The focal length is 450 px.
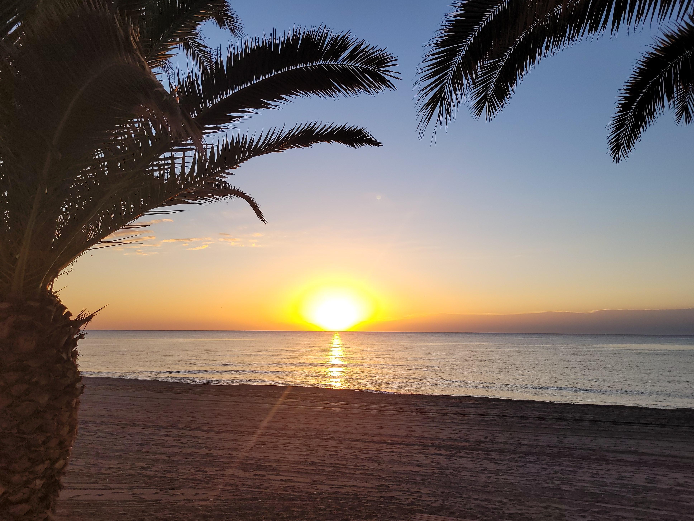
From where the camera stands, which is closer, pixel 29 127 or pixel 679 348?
pixel 29 127

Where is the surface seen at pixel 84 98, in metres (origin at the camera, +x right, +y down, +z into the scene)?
(-1.75, -1.08, 3.05)

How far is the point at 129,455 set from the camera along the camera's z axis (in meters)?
6.90

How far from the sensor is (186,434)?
27.8 ft

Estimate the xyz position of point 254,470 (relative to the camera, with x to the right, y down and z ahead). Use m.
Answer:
(-1.27, 2.88, 6.22)

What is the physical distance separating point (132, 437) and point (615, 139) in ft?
30.9

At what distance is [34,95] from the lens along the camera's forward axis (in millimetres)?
2932

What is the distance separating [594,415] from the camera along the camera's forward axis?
10.2 m

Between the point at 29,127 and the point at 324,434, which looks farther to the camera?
the point at 324,434

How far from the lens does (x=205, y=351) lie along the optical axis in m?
58.7

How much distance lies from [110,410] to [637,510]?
10.7 m

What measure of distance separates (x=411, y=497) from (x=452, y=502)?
46 cm

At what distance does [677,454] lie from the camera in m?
6.89

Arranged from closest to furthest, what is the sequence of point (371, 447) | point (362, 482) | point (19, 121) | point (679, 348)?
point (19, 121) → point (362, 482) → point (371, 447) → point (679, 348)

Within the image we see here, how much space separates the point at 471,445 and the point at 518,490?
2.34 meters

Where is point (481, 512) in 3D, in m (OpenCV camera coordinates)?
(1.42, 2.65, 4.74)

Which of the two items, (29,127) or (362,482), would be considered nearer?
(29,127)

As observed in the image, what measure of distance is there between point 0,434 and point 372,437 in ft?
20.2

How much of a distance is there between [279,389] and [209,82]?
39.5 feet

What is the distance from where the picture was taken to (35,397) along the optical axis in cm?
320

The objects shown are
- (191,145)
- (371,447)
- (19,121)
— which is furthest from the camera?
(371,447)

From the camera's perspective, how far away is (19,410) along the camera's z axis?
10.3 ft

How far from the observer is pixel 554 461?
6647mm
